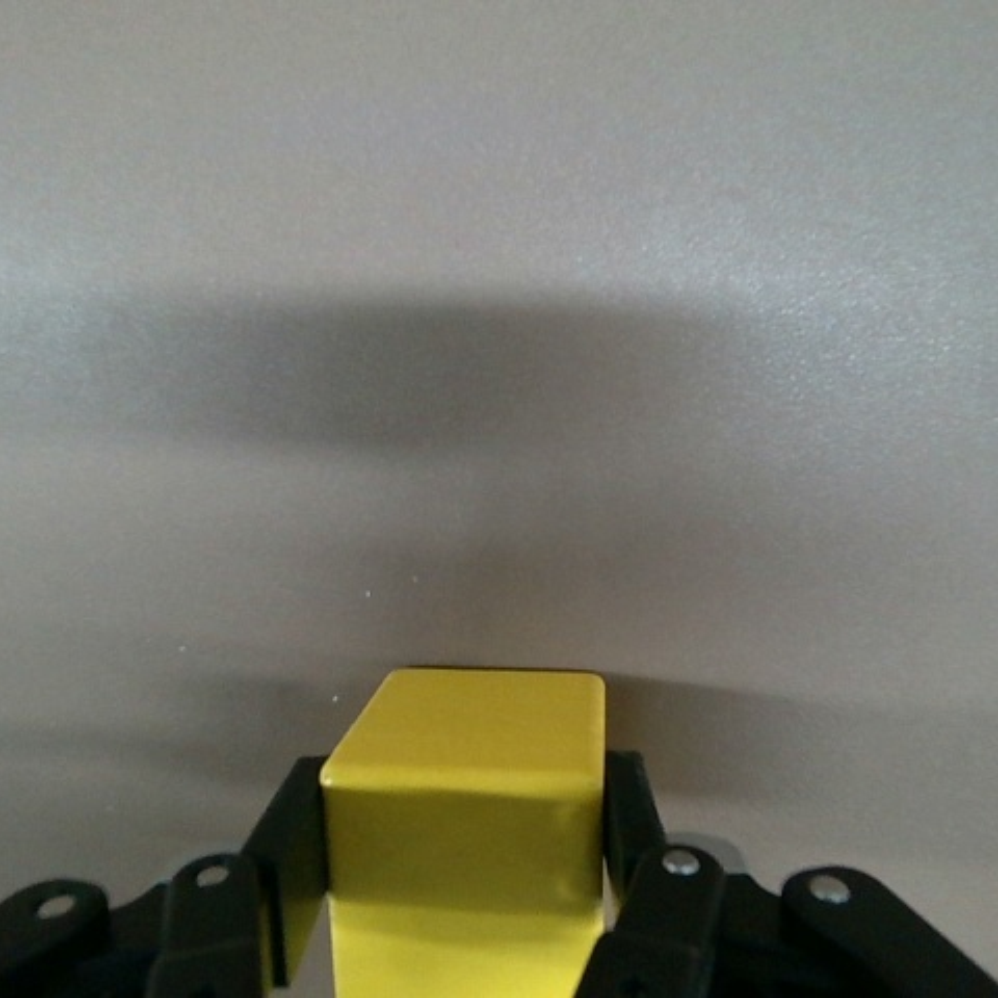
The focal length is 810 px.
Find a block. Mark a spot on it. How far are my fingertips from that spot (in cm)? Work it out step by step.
Where the fingertips would meet: pixel (467, 795), depth: about 16.4 cm
Block: pixel (462, 784), depth: about 13.6 cm
Ahead = object depth - fingertip depth = 13.6 - 16.4 = -2.8 cm
Right of the fingertips: about 0.1 cm
Down from the fingertips: about -1.2 cm
Straight-line distance = sqrt(ahead^2 + right^2 + down^2) = sqrt((-2.8)^2 + 0.1^2 + (-1.2)^2) = 3.0 cm
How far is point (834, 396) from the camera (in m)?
0.163
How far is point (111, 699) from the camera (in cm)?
19.7
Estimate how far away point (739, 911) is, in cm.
11.1
